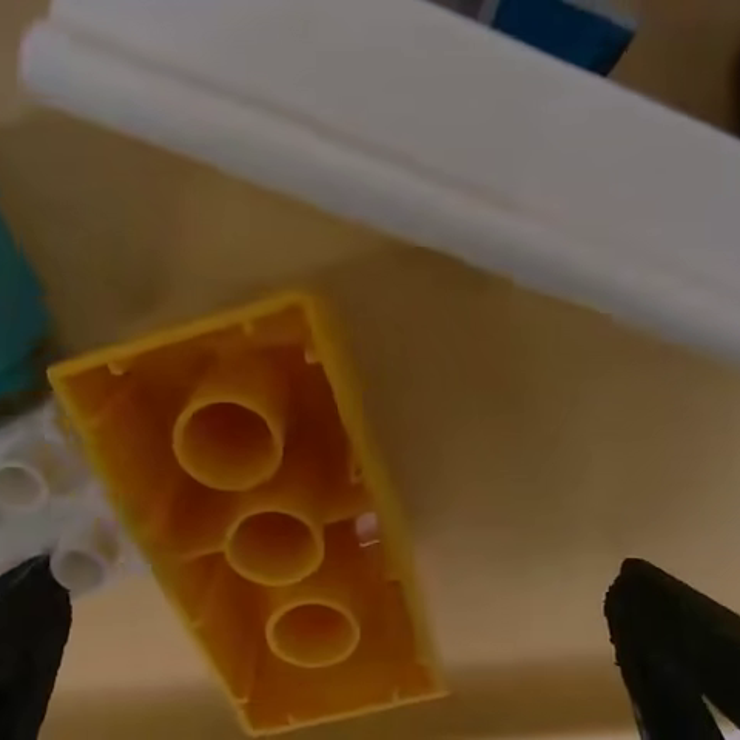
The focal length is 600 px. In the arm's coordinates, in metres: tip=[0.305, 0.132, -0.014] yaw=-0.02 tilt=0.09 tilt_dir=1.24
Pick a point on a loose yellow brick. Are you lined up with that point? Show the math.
Loose yellow brick: at (272, 623)
Going straight down, the gripper lands at: (332, 594)
Gap right in the image ≈ -0.009 m
Gap up in the image ≈ 0.002 m
Image right, in the arm's axes = (cos(yaw), sin(yaw)) = (cos(-0.02), sin(-0.02)) = (1.000, -0.020)
Image up, in the arm's axes = (-sin(yaw), cos(yaw)) = (0.020, 1.000)
Move = gap right × image right + gap up × image up = -0.009 × (1.000, -0.020) + 0.002 × (0.020, 1.000) = (-0.009, 0.002) m
New position = tip + move = (0.305, 0.132) + (-0.009, 0.002) = (0.296, 0.134) m
Distance to move = √((-0.009)² + 0.002²) = 0.009 m
Lined up (within 0.02 m)? 0.009 < 0.02, so yes
